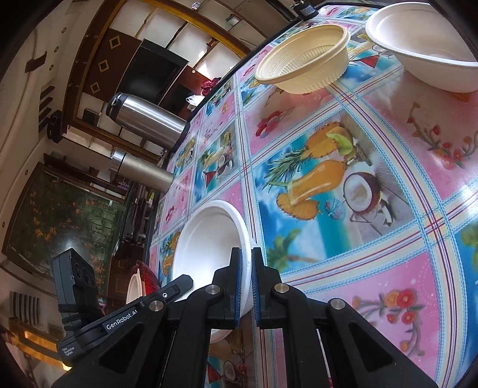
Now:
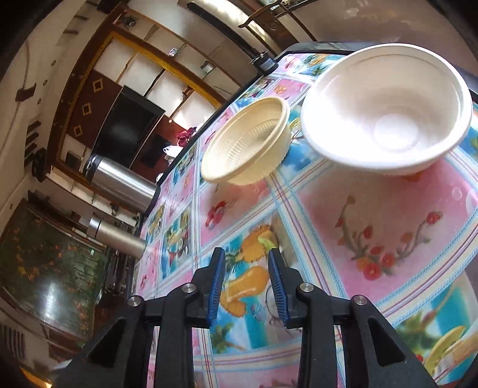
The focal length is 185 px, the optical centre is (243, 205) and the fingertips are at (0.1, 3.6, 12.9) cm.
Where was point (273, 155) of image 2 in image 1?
[334, 67]
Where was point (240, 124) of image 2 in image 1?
[295, 46]
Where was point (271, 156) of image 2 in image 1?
[332, 67]
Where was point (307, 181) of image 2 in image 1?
[371, 89]
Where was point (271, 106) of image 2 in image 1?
[327, 33]
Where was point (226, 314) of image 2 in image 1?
[291, 220]
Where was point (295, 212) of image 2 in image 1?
[364, 111]
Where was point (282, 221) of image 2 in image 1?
[352, 117]
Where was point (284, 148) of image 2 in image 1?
[344, 64]
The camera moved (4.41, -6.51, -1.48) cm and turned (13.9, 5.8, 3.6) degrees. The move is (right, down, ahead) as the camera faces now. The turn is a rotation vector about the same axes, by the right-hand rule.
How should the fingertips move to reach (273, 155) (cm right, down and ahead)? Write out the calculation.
Match in image 1: (334, 67)
Lens distortion: too large to triangulate
Depth ≈ 19.0 cm
Right of the camera ≈ 3.2 cm
Down from the camera ≈ -5.4 cm
Offset = (right, down, depth) - fingertips = (3.2, -5.4, 19.0) - (0.1, 3.6, 12.9) = (3.1, -9.0, 6.1) cm
Between the fingers? no
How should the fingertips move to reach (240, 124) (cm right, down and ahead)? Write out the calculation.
Match in image 1: (295, 46)
Lens distortion: too large to triangulate
Depth ≈ 27.2 cm
Right of the camera ≈ -0.5 cm
Down from the camera ≈ -12.8 cm
Offset = (right, down, depth) - fingertips = (-0.5, -12.8, 27.2) - (0.1, 3.6, 12.9) = (-0.6, -16.4, 14.3) cm
Between the fingers? no
